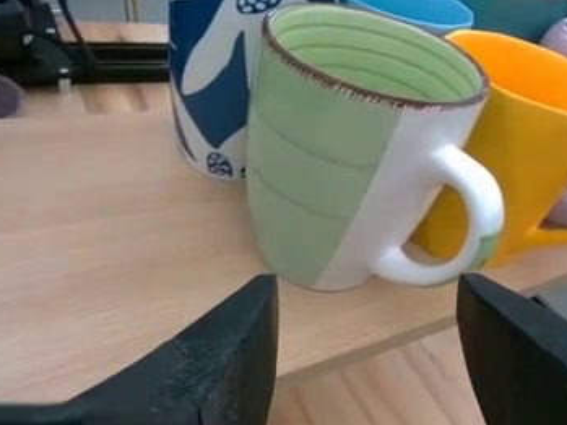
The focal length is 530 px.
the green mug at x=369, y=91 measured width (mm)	81
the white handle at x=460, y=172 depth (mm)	181
